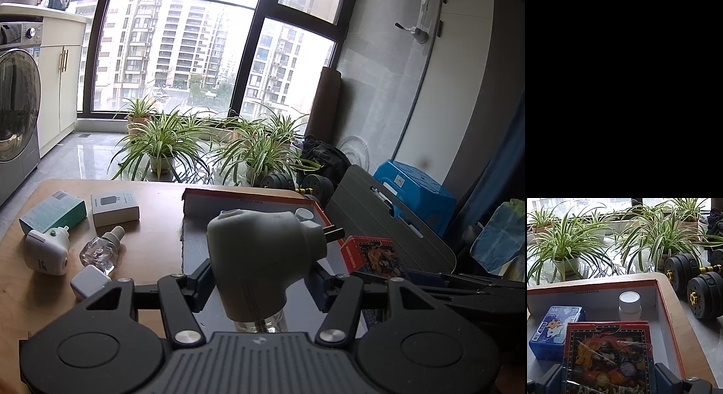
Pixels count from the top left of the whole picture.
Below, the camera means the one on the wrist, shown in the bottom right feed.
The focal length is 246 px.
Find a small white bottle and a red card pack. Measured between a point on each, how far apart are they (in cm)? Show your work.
Small white bottle: at (629, 305), depth ≈ 32.9 cm
Red card pack: at (608, 360), depth ≈ 13.8 cm
Offset across the image ≈ 4.5 cm
Depth offset = 32.9 - 13.8 = 19.1 cm
Straight-line distance = √(offset across the image² + depth offset²) = √(4.5² + 19.1²) = 19.6 cm
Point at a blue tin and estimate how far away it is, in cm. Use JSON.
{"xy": [556, 333], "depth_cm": 32.5}
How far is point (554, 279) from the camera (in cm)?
130.8
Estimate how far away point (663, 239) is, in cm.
113.0
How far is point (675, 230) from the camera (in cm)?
120.8
